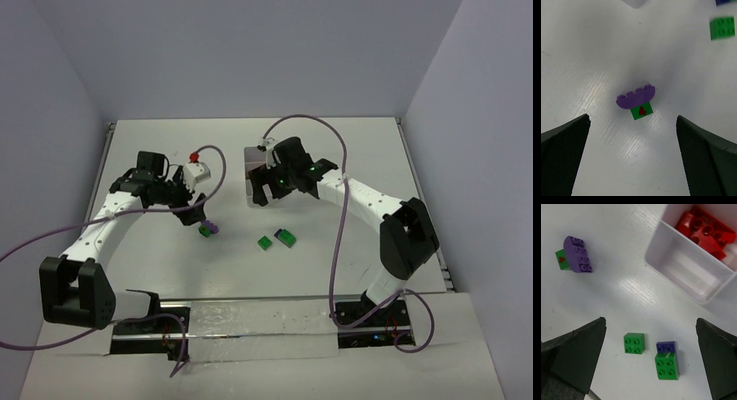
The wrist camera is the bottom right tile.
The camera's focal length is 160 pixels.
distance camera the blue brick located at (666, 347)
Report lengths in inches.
10.7 in
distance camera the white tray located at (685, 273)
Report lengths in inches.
9.9 in
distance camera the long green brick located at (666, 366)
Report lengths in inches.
10.1 in
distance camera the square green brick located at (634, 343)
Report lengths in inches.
10.7 in
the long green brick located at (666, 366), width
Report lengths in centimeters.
3.4 cm
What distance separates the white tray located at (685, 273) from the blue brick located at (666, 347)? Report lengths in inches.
4.9 in
